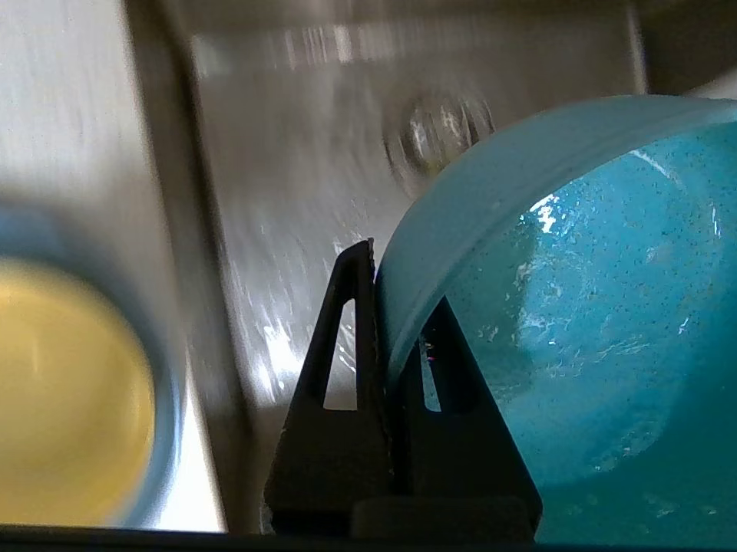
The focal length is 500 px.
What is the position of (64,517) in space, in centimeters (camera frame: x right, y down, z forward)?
(-13.8, 11.0, 21.4)

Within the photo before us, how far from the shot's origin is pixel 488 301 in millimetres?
153

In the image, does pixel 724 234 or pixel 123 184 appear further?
pixel 123 184

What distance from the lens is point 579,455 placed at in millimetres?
161

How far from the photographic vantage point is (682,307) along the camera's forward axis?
15.2 centimetres

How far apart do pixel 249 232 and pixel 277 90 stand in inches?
5.33

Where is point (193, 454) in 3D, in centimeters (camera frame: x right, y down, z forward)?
(-9.7, 10.0, 27.1)

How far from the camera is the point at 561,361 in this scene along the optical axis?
0.524ft

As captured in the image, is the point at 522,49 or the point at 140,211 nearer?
the point at 140,211

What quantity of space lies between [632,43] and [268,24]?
0.371m

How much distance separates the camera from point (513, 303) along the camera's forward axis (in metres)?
0.154

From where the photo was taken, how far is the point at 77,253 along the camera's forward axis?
0.234m

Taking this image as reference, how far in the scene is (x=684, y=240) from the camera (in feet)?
0.472

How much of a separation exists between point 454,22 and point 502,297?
0.431 m

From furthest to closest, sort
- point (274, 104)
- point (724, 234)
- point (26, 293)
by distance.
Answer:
point (274, 104) → point (26, 293) → point (724, 234)

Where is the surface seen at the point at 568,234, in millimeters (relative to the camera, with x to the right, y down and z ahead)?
(56, -12, 146)

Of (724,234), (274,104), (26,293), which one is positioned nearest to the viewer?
(724,234)

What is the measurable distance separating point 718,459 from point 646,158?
3.41 inches

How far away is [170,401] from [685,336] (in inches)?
9.17

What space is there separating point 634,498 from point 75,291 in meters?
0.242

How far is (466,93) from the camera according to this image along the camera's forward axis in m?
0.510

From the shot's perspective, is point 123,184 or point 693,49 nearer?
point 123,184

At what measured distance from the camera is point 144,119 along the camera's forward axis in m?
0.244
